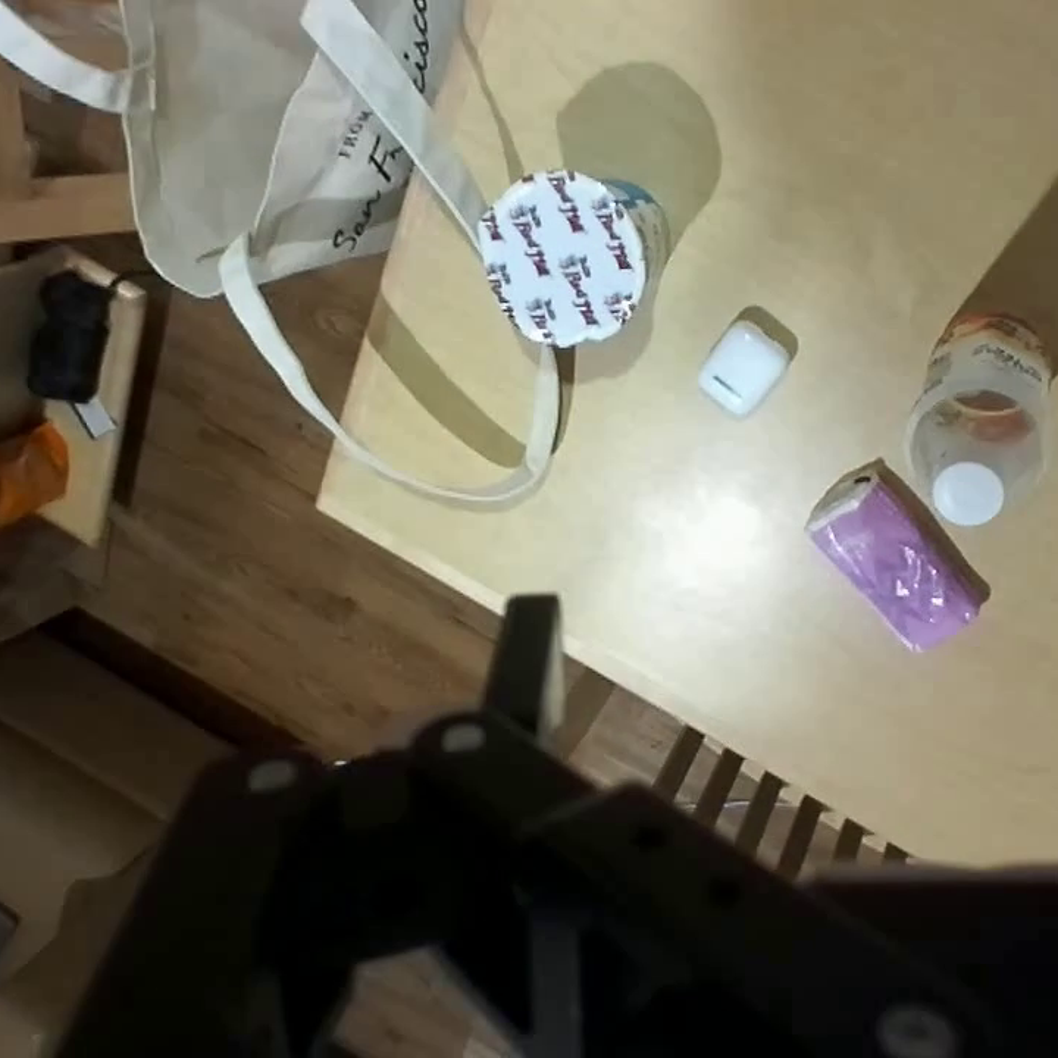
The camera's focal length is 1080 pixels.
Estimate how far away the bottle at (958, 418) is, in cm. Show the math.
Actual size ≈ 5.9 cm
Opposite edges: (911, 415), (1046, 424)
Apparent size = √((1046 − 911)² + (424 − 415)²) = 135 px
Depth = focal length × actual size / apparent size = 1080 × 5.9 / 135 = 47.2 cm
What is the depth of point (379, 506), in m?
0.813
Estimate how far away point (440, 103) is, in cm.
67.0
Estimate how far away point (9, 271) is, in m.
1.499
